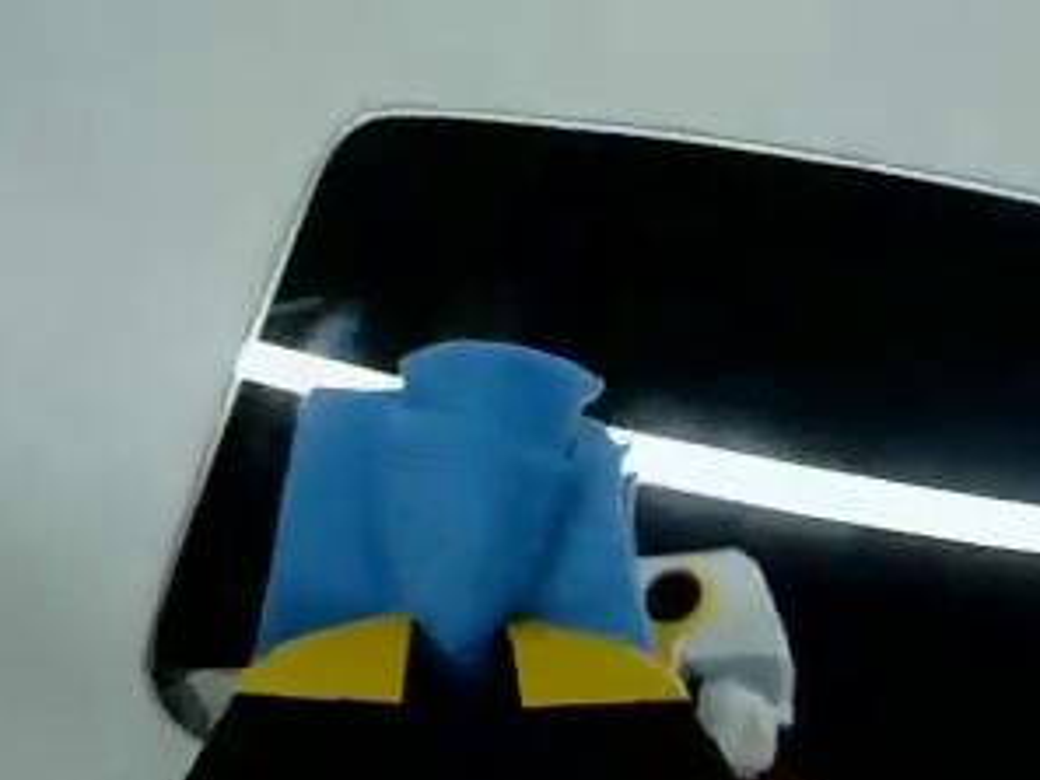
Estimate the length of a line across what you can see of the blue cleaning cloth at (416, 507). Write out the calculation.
True span ≈ 5.7 cm
Edge pixels: (281, 507), (625, 507)
Span in the image = 625 - 281 = 344 px
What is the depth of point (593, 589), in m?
0.108
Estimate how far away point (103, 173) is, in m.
0.225
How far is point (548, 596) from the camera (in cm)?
10.6
